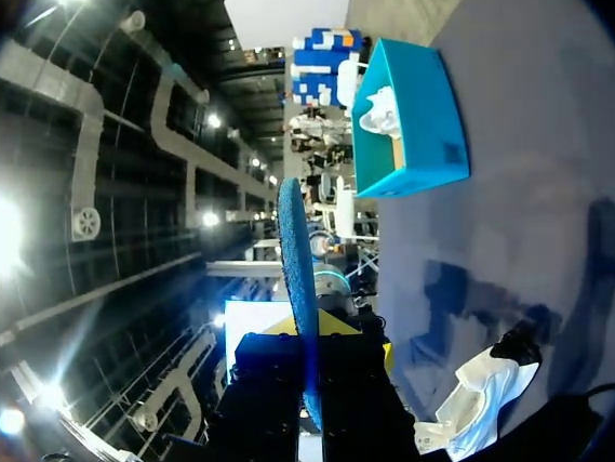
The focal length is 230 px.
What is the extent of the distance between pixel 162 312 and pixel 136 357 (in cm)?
136.9

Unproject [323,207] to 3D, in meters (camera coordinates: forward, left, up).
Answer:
(3.140, -0.224, 0.329)

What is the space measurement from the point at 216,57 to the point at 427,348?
25.205 ft

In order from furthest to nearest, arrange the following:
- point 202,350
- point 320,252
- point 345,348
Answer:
point 202,350 > point 320,252 > point 345,348

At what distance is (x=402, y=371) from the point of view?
603 mm

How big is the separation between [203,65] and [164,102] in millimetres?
2174

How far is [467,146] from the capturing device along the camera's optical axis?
1.058 feet

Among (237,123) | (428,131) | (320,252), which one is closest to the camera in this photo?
(428,131)

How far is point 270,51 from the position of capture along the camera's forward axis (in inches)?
191.73

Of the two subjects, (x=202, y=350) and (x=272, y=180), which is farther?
(x=272, y=180)

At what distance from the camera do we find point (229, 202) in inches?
278.66

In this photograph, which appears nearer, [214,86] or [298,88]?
[298,88]

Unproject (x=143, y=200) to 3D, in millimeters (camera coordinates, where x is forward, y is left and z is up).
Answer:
(4002, 3591, 643)

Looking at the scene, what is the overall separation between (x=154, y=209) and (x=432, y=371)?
18.112ft

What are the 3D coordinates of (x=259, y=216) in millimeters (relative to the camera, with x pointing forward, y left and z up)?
(7178, 1521, 447)

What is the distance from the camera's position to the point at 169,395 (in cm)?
383.7

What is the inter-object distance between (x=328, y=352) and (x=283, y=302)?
200.9cm

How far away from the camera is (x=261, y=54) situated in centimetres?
498.5

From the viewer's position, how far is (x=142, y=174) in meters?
3.885

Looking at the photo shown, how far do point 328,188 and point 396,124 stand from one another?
3447 millimetres

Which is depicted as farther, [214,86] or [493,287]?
[214,86]

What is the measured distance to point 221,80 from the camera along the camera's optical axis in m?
5.734

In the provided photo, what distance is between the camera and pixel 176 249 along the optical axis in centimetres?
508.8
